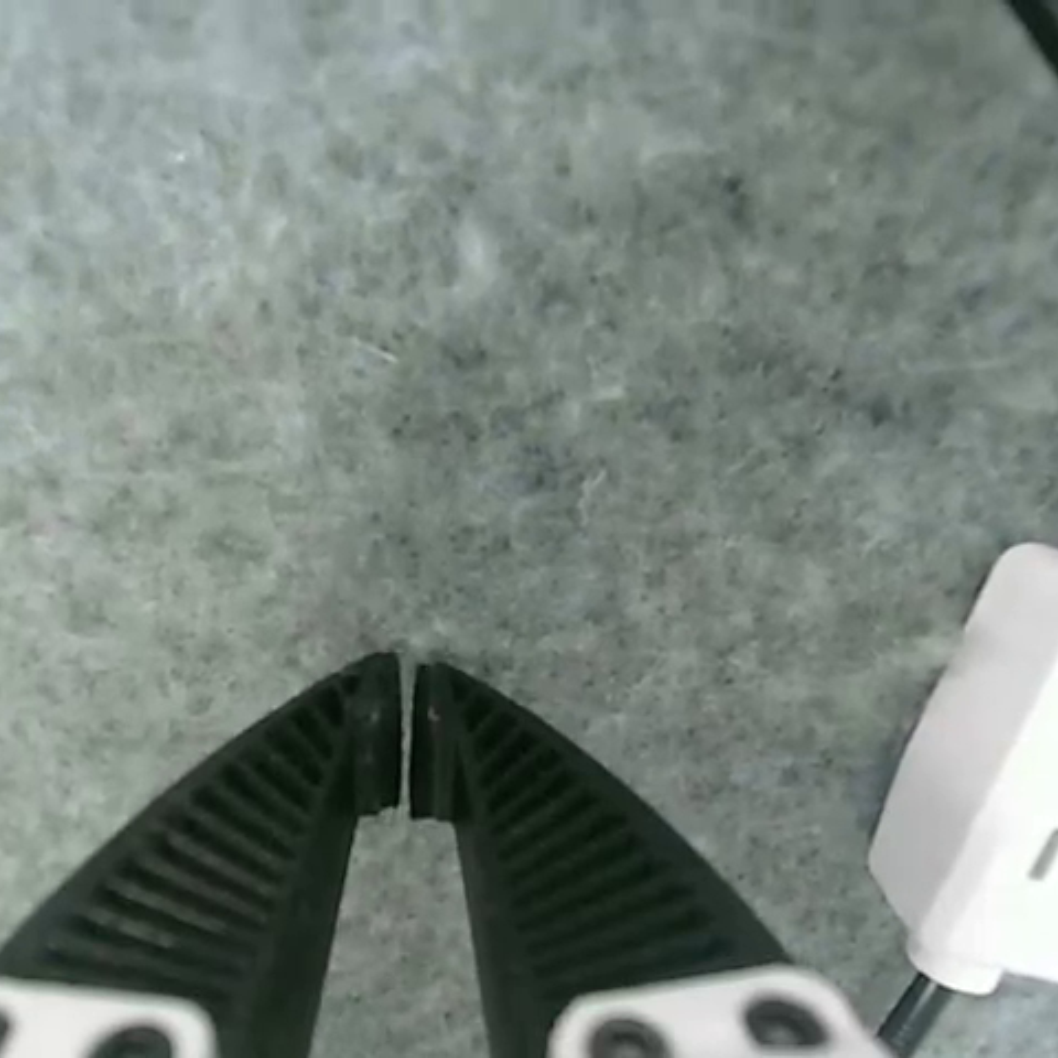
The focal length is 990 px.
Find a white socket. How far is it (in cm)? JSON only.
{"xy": [1050, 796], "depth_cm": 11.3}
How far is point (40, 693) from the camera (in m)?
0.125
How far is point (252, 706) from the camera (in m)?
0.126
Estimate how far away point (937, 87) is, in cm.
11.0
